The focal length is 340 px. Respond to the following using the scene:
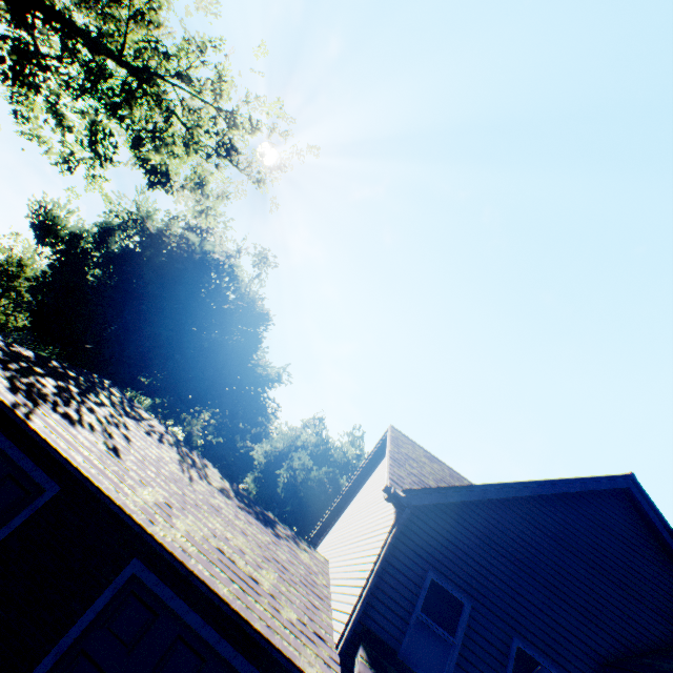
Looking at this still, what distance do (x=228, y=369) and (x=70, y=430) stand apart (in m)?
30.3

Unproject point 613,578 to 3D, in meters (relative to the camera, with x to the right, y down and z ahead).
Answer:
(6.60, 5.77, 8.02)

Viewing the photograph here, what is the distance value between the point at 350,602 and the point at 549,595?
4502 millimetres

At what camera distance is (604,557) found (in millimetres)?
8250

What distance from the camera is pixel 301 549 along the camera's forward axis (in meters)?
10.3

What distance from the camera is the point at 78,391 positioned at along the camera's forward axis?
30.2ft

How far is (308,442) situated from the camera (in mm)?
44250

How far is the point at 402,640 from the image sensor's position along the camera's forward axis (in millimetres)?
6422

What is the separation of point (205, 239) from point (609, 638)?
115 feet

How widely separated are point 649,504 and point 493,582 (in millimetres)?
5141

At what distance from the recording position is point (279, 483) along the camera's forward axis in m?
39.6

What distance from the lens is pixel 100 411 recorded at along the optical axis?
29.5ft

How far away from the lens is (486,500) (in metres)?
8.39

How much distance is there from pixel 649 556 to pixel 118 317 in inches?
1498

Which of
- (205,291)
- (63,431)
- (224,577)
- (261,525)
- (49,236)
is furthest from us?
(205,291)

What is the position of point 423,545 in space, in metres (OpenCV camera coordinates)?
(1.93, 4.63, 7.47)

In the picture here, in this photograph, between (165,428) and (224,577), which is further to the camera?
(165,428)

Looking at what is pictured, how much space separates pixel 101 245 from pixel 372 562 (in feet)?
110

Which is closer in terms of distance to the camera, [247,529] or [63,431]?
[63,431]

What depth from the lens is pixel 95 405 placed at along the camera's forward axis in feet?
30.0

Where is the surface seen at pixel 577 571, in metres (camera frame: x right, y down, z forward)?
(5.68, 5.53, 7.92)

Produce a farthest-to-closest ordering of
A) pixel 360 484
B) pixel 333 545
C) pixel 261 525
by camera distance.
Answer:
pixel 360 484 → pixel 333 545 → pixel 261 525

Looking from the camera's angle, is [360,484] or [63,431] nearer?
[63,431]
